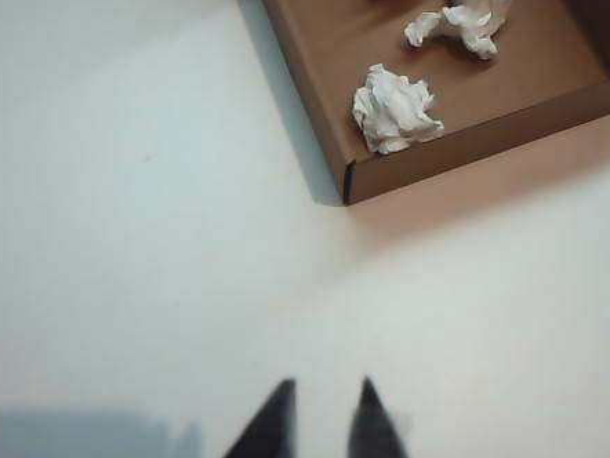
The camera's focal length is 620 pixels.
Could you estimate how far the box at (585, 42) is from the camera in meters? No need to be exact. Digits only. 0.42
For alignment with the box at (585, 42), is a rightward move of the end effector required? Yes.
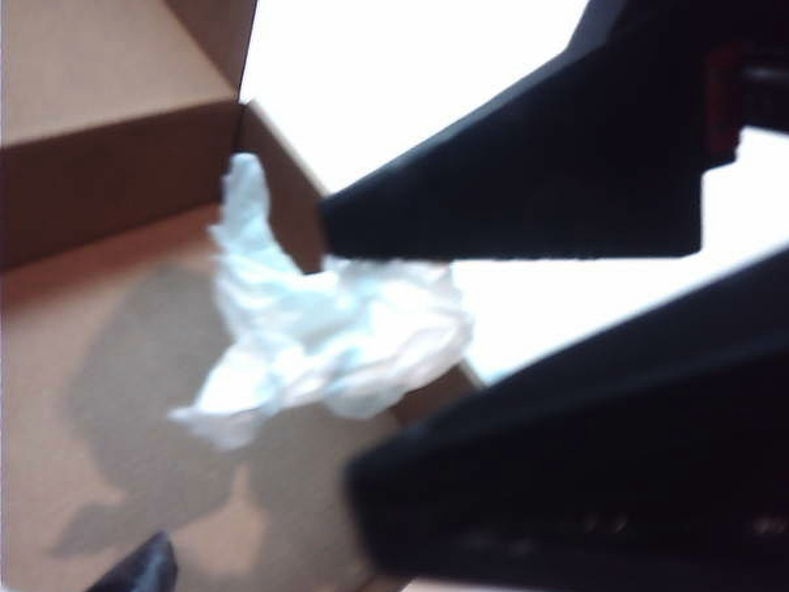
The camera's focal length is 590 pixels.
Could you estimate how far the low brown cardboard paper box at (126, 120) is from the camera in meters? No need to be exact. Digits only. 0.22
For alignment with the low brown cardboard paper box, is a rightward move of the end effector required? No.
